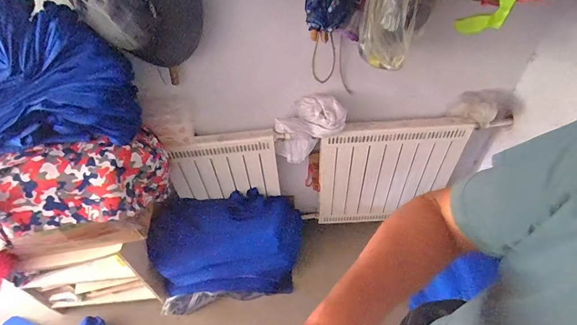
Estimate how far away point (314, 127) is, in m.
1.17
